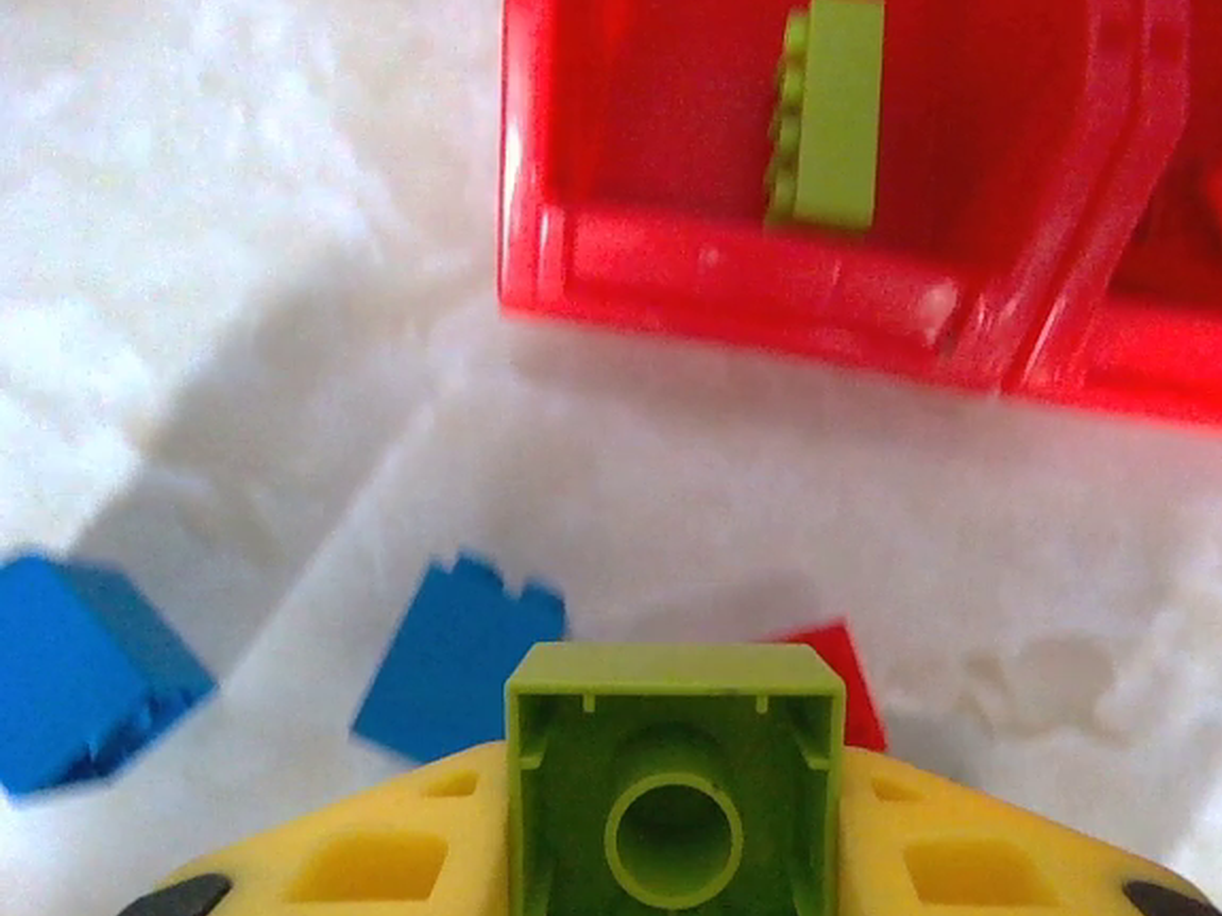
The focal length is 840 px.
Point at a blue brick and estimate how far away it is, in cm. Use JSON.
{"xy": [436, 693], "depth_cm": 16.9}
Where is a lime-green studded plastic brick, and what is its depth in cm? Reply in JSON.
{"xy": [676, 768], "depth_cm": 8.1}
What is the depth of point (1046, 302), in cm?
18.2
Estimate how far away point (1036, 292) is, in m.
0.180
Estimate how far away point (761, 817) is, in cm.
8.8
